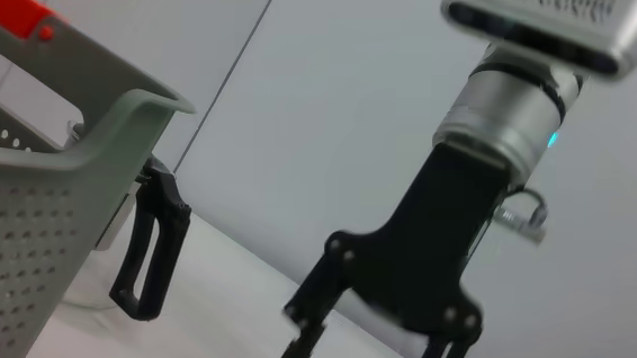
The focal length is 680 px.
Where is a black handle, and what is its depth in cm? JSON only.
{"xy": [160, 204], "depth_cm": 50.1}
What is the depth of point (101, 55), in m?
0.38
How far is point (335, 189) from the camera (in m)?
0.91
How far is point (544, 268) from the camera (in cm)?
84.3
